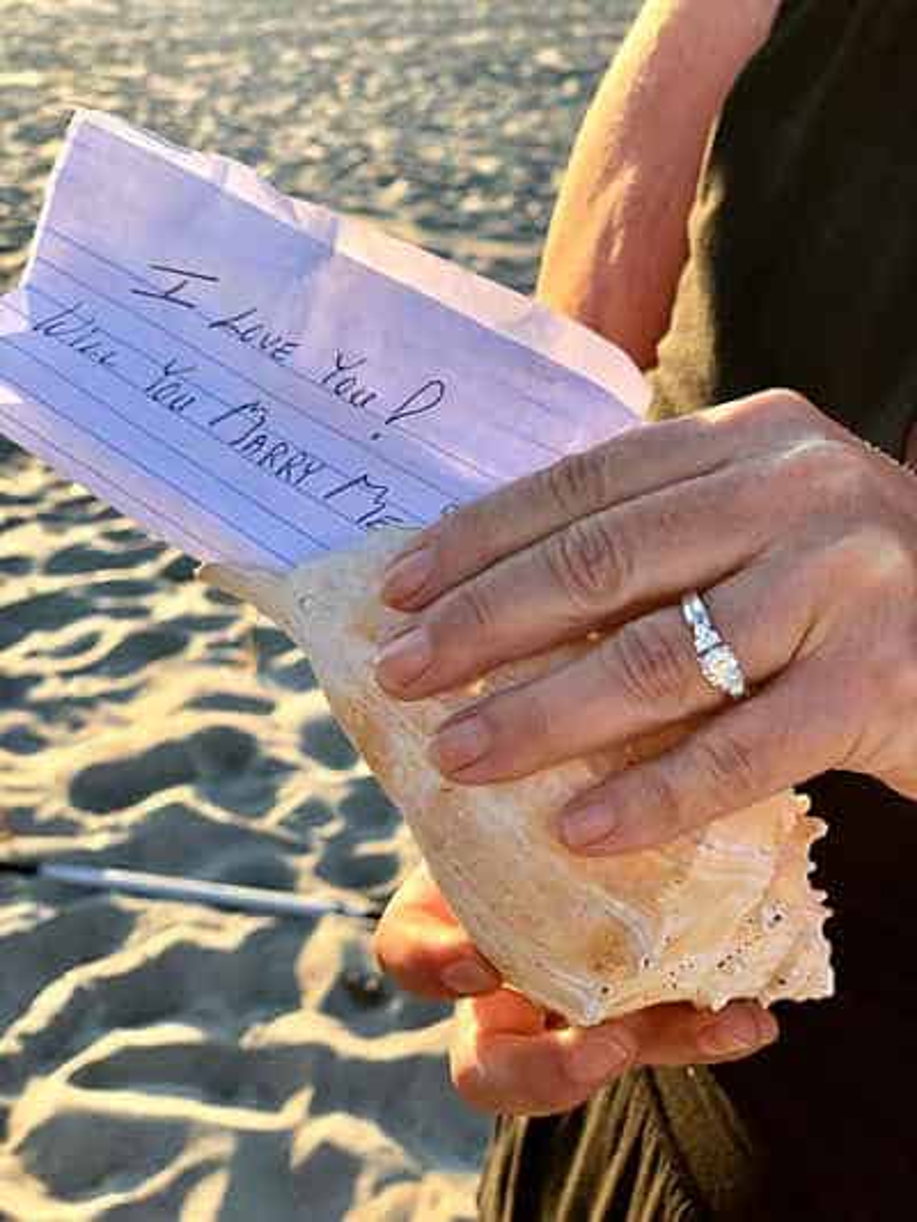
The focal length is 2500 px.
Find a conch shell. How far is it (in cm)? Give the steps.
Position in the image: (519, 858)
Edges: (202, 574), (826, 996)
Size in pixels = √((826 - 202)² + (996 - 574)²) = 753 px
True size ≈ 14.7 cm
Depth = focal length · true size / size in pixels = 2500 · 14.7 / 753 = 48.8 cm
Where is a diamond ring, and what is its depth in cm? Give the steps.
Position in the image: (714, 649)
Edges: (686, 594), (737, 698)
Size in pixels = √((737 - 686)² + (698 - 594)²) = 116 px
True size ≈ 2.1 cm
Depth = focal length · true size / size in pixels = 2500 · 2.1 / 116 = 45.3 cm
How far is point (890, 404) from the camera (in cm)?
60.2
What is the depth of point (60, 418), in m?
0.512
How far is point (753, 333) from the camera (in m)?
0.624
